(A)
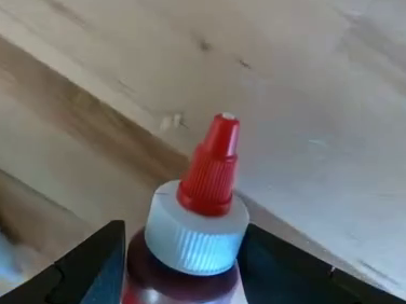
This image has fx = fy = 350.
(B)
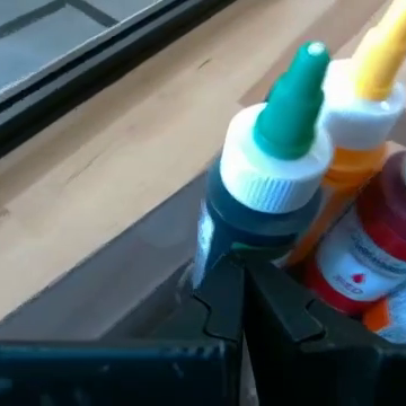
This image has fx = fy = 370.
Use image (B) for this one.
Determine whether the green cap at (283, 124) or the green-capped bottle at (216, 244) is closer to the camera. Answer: The green cap.
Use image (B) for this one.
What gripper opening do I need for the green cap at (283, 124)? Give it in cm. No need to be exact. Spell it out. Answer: One centimetre.
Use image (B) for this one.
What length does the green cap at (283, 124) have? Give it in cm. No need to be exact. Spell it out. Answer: Three centimetres.
